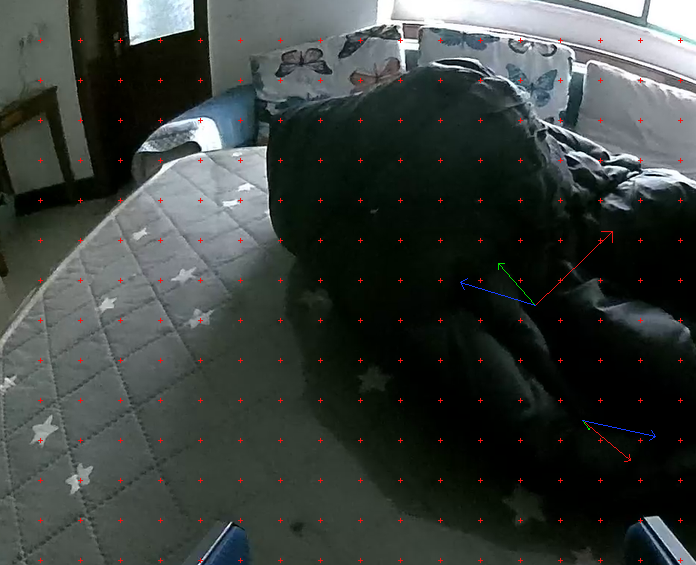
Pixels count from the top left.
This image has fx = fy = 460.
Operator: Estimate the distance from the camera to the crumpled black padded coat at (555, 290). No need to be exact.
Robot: 234 millimetres
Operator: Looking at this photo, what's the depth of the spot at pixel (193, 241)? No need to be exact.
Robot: 467 millimetres
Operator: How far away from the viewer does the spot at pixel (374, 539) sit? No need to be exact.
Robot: 208 millimetres
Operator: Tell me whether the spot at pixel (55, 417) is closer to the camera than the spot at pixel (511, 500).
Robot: No
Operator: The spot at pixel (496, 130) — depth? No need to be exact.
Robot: 219 millimetres
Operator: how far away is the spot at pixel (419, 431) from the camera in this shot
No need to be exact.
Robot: 262 millimetres
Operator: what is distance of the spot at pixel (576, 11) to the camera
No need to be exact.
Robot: 1887 millimetres
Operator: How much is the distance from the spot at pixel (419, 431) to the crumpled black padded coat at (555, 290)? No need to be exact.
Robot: 116 millimetres
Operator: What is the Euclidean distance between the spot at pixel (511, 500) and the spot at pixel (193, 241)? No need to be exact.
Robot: 390 millimetres
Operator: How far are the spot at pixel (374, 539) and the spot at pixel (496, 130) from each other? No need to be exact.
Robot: 219 millimetres
